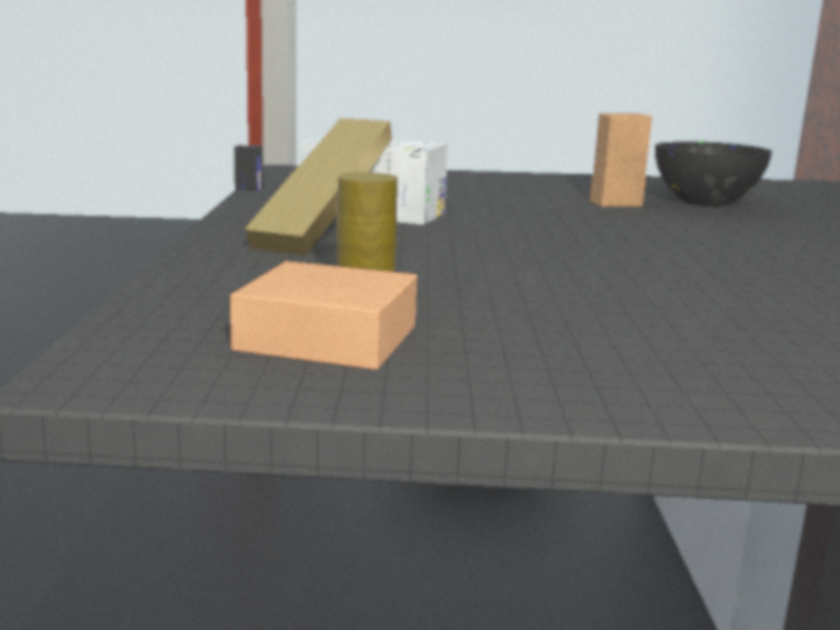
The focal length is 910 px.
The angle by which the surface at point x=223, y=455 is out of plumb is 0°.
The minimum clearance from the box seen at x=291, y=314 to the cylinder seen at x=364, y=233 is 4 centimetres.
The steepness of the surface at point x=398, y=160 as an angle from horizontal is 90°.
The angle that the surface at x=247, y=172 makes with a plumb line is 0°.
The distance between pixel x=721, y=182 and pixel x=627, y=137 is 11 centimetres.
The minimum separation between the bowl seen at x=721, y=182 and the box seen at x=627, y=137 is 2 centimetres.
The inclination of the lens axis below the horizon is 17°.
